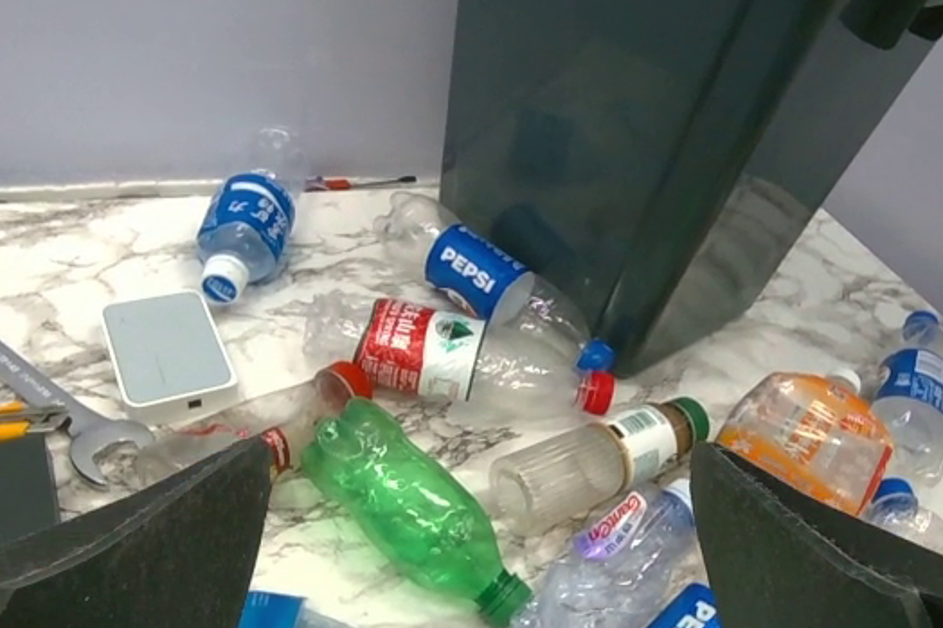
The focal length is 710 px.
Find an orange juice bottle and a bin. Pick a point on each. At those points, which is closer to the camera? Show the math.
Orange juice bottle: at (807, 430), depth: about 50.3 cm
Bin: at (668, 90), depth: about 42.4 cm
Comparison: 42.4 < 50.3
Answer: bin
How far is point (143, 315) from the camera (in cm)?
49.4
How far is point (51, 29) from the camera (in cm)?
53.4
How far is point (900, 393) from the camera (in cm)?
58.3
